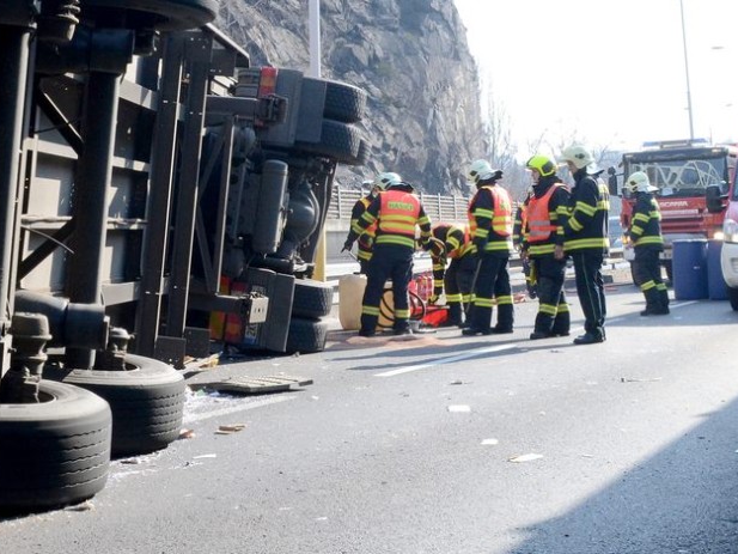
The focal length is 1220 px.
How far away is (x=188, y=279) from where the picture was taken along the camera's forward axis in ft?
28.5

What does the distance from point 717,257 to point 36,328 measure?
16.3 meters

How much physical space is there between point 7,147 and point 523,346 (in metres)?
8.12

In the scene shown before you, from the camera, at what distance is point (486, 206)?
45.1ft

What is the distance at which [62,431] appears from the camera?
4800 mm

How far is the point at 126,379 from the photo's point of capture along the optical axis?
6136mm

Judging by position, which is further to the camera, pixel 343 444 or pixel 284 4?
pixel 284 4

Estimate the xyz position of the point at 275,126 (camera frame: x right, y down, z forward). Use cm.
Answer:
(-79, -128, 1032)

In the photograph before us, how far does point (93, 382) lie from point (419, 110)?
189 ft

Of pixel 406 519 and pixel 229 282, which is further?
pixel 229 282

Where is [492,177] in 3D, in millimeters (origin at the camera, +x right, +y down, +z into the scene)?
(1398, -1127, 13870)

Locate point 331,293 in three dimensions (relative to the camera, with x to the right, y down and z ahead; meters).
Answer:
(-0.35, 0.16, 11.39)

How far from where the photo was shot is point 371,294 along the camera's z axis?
13.2 m

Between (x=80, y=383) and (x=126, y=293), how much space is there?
2.17 m

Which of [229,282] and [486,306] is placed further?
[486,306]

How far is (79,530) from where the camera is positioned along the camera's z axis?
4677 mm

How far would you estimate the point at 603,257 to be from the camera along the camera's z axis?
42.7ft

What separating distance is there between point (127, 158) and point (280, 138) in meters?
2.47

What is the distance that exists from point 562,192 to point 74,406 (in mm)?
8750

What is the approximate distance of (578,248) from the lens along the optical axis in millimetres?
12719

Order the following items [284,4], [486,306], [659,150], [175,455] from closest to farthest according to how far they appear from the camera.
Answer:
[175,455]
[486,306]
[659,150]
[284,4]

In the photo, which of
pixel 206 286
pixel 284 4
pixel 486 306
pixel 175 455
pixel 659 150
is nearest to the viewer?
pixel 175 455

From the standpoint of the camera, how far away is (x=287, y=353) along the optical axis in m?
11.2
